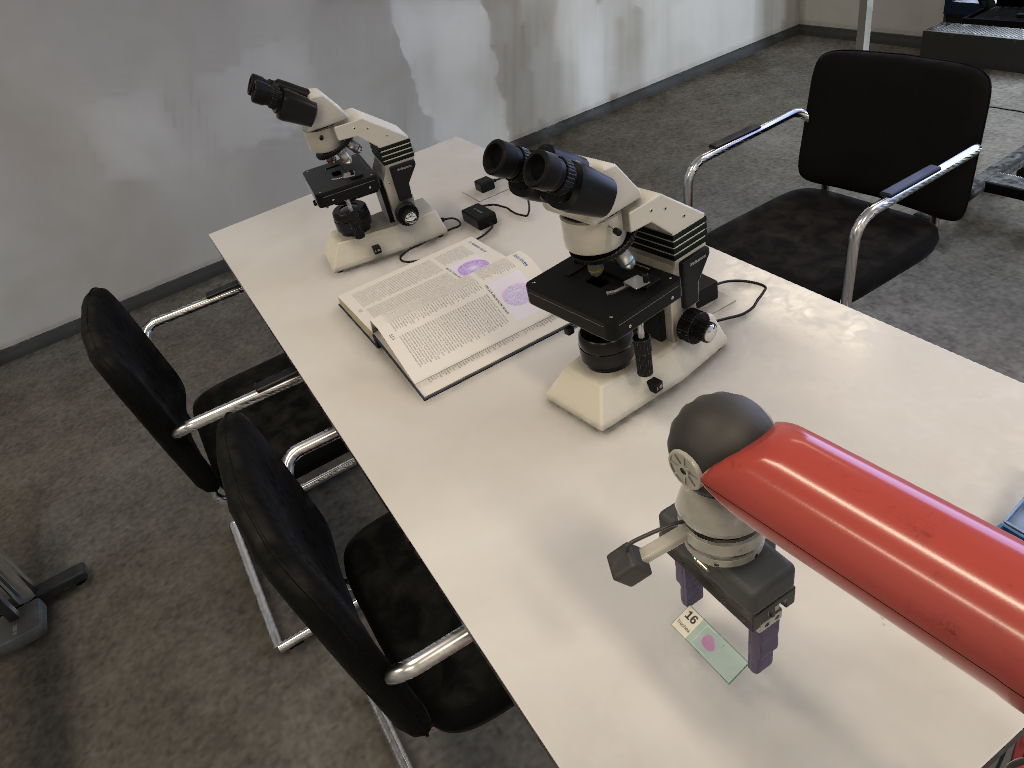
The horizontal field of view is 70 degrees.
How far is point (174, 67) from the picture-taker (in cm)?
298.2

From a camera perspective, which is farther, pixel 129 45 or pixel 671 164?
pixel 671 164

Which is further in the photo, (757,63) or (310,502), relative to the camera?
(757,63)

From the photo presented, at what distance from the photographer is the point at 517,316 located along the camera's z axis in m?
1.194

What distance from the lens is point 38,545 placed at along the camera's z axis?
2.161 m

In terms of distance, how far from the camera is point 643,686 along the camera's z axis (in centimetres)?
68.5

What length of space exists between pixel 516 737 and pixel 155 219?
2.768 m

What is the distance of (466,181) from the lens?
176.4 centimetres

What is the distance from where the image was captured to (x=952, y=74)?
1.582m

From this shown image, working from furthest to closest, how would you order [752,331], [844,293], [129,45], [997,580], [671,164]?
1. [671,164]
2. [129,45]
3. [844,293]
4. [752,331]
5. [997,580]

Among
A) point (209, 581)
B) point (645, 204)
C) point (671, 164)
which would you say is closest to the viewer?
point (645, 204)

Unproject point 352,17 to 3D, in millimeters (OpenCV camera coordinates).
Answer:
(-711, -1633, 3239)

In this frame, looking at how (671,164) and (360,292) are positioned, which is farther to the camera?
(671,164)

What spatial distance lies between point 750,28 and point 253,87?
3972 millimetres

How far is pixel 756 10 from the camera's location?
14.282 ft

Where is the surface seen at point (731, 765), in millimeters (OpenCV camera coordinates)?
(186, 323, 616)

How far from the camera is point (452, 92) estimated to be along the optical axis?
3.628 m

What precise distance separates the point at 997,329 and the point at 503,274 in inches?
64.31

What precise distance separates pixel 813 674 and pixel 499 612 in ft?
1.024

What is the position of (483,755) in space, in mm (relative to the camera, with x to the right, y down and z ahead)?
(-55, 722, 1411)

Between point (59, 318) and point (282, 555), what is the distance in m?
2.974

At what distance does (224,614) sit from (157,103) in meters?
2.238

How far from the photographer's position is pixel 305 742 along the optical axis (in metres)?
1.505
